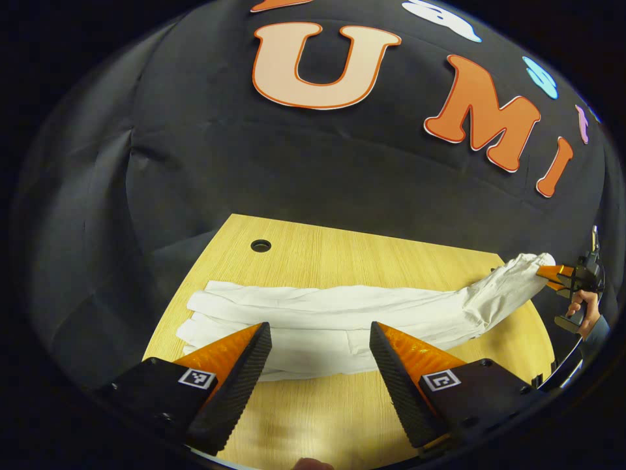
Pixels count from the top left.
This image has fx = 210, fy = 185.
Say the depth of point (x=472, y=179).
About 44.9 centimetres

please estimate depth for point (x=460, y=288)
About 50.8 centimetres

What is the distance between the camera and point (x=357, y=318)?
About 38.7 centimetres

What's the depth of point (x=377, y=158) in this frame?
About 46.5 centimetres

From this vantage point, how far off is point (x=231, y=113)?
About 39.3 centimetres

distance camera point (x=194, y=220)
About 59.9 centimetres

